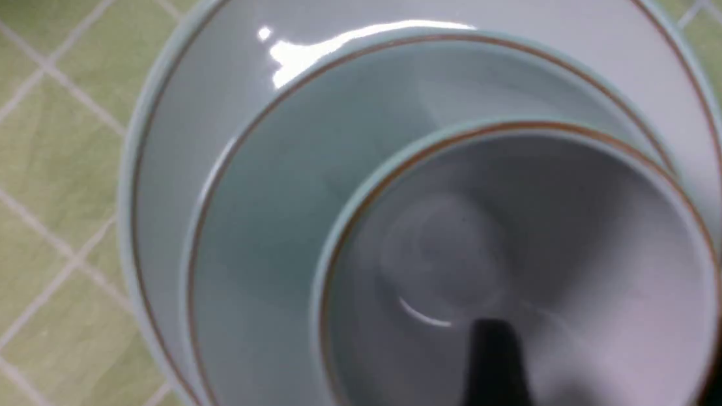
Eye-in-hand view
Say the depth of point 315,7. 16.6 cm
Point 534,332 is how far from the camera? 15.3 cm
Please report the distance between the lens and point 287,238. 16.9 cm
Give the depth of point 408,334 relative to the camera. 16.3 cm
